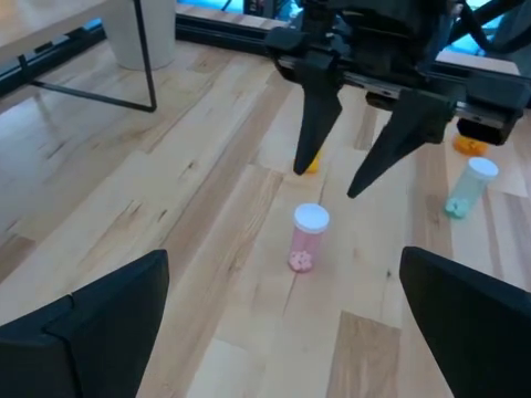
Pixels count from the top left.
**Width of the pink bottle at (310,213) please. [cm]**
2.1 centimeters

